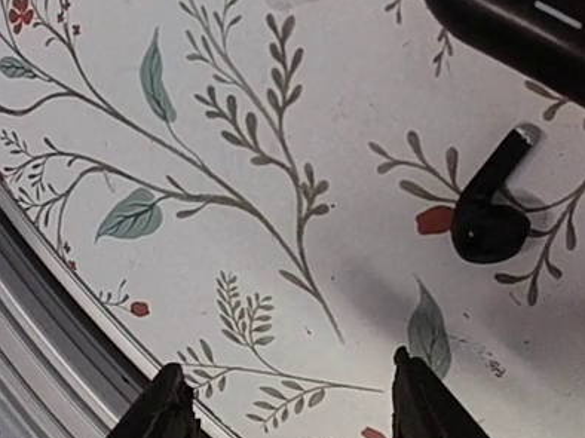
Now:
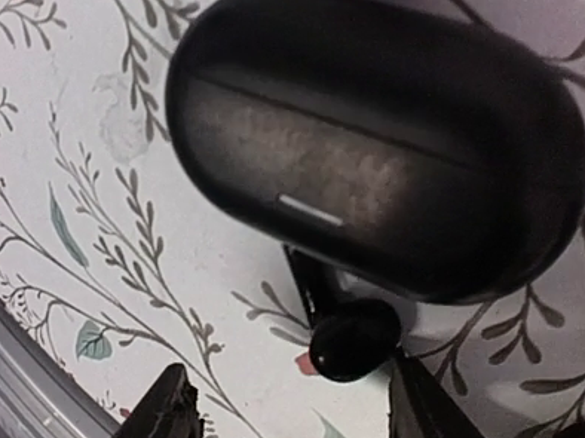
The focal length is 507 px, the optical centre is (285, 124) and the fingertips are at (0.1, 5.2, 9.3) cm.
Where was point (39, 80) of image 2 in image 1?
out of view
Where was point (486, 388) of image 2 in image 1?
out of view
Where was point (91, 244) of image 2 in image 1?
[192, 95]
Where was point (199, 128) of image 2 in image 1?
out of view
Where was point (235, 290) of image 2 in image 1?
[374, 141]
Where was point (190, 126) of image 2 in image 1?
out of view
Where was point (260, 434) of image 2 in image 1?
[333, 316]
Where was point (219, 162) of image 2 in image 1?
out of view
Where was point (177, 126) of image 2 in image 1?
out of view
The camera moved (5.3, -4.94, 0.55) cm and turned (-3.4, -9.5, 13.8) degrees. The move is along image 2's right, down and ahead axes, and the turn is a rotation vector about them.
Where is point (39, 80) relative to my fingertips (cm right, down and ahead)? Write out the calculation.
Match in image 1: out of view, so can't triangulate
Estimated depth ≈ 13.7 cm
Right of the camera ≈ -7.3 cm
Down from the camera ≈ -1.3 cm
From the fingertips = (right, down, depth) − fingertips = (-7.3, -1.3, 13.7) − (0.1, 5.2, 9.3) = (-7.4, -6.5, 4.4) cm
Would closing now pinch that exact spot? no
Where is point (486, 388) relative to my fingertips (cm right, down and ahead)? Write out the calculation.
Match in image 1: out of view, so can't triangulate
Estimated depth ≈ 8.4 cm
Right of the camera ≈ 3.9 cm
Down from the camera ≈ 5.1 cm
From the fingertips = (right, down, depth) − fingertips = (3.9, 5.1, 8.4) − (0.1, 5.2, 9.3) = (3.8, -0.1, -0.9) cm
Would closing now pinch that exact spot? maybe
